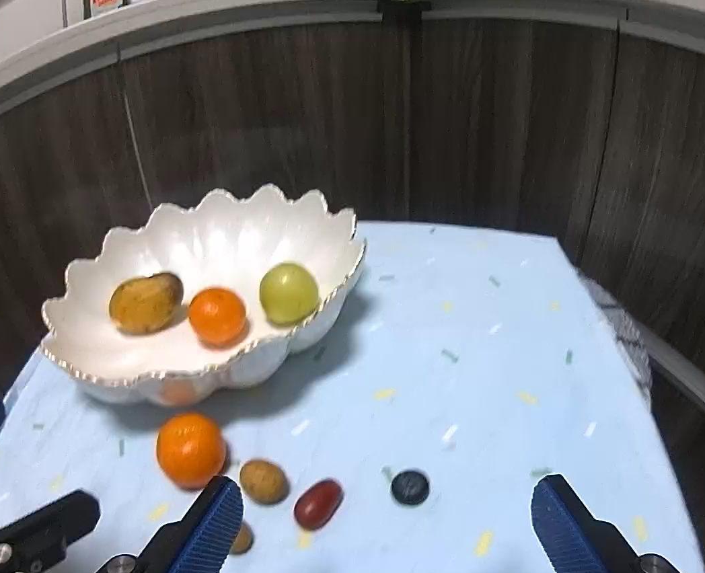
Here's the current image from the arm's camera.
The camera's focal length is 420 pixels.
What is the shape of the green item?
The green item is round.
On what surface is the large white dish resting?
A light blue patterned tablecloth.
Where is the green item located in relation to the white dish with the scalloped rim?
The green item is inside the white dish.
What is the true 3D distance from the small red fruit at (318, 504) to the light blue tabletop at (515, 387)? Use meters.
The direct distance between the small red fruit at (318, 504) and the light blue tabletop at (515, 387) works out to 0.157 m.
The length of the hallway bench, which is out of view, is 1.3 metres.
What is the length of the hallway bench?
The hallway bench is 1.3 metres long.
